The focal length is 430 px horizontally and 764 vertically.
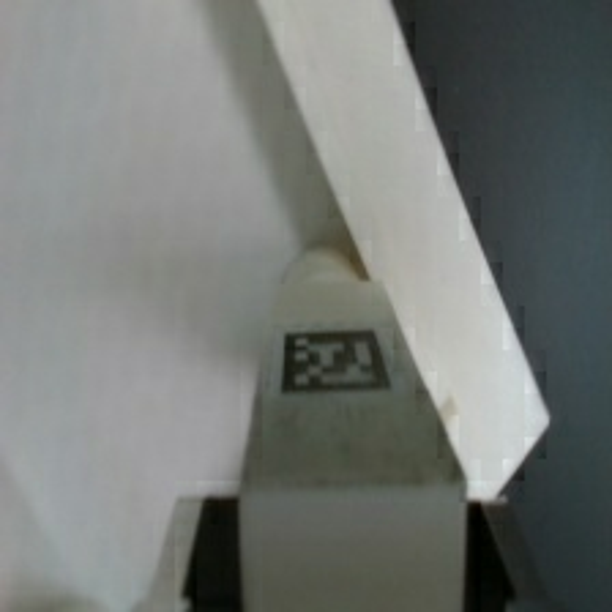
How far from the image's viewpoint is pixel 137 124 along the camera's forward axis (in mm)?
141

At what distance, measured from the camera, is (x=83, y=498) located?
158 millimetres

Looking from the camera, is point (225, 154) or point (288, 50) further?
point (225, 154)

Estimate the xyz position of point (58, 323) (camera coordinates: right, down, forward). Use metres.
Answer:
(-0.087, 0.004, 0.150)

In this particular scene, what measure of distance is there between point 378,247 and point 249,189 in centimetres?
4.8

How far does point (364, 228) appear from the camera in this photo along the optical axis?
0.391ft

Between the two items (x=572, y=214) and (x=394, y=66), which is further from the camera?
(x=572, y=214)

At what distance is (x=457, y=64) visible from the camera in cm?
14.1

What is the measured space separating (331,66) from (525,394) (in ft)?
0.247

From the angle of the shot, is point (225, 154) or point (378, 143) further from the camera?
point (225, 154)

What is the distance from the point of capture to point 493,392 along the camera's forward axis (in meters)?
0.123

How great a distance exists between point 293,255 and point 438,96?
2.21 inches

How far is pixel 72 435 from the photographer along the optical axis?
155mm

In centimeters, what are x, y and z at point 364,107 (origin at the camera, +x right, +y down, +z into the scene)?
(1.4, -2.9, 11.3)

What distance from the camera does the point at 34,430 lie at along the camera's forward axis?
0.155 m

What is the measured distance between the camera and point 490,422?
0.408 feet
